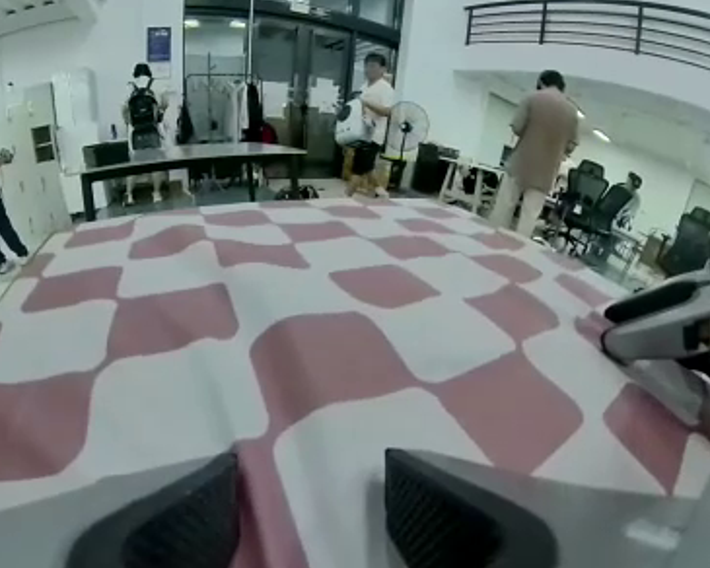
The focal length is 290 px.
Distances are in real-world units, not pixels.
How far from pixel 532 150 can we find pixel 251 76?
3.75 metres

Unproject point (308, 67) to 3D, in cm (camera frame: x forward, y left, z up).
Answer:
(407.9, 62.2, 344.9)

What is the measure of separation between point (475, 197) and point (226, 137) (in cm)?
318.4

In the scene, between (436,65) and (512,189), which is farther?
(436,65)

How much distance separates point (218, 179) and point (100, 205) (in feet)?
5.12

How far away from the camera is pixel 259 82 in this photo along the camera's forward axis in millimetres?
3644

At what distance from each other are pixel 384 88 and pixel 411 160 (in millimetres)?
2627

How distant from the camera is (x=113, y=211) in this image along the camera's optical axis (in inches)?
105.04

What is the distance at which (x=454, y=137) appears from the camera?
566.8cm

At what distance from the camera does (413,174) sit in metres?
5.41

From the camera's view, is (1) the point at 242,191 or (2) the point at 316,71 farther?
(2) the point at 316,71

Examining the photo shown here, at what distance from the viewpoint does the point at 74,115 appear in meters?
2.20

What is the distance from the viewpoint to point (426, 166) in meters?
5.25

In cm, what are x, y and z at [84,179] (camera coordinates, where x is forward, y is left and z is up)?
(84.3, 104.5, 44.7)

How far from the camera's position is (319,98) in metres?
4.42

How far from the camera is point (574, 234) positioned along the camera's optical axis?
3.86 m

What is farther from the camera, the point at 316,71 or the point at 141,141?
the point at 316,71

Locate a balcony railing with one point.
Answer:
(668, 28)
